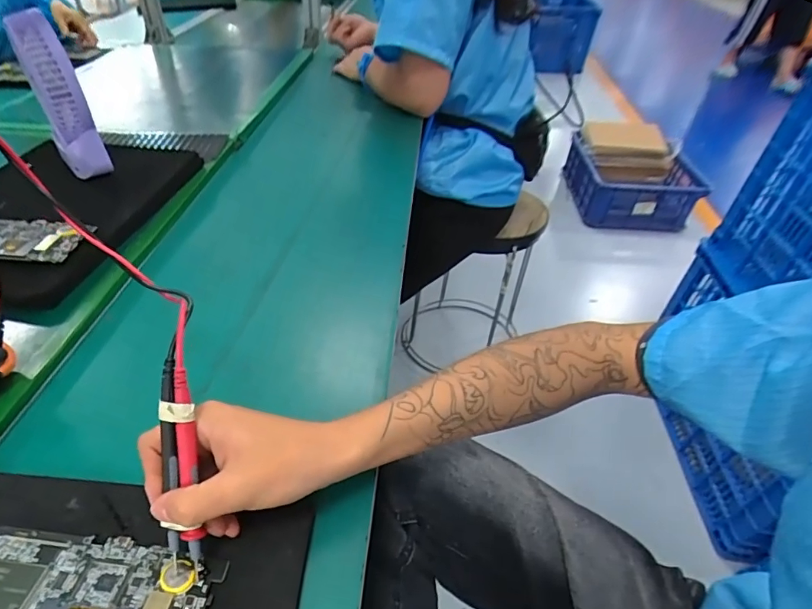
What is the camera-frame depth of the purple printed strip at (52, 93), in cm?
57.1
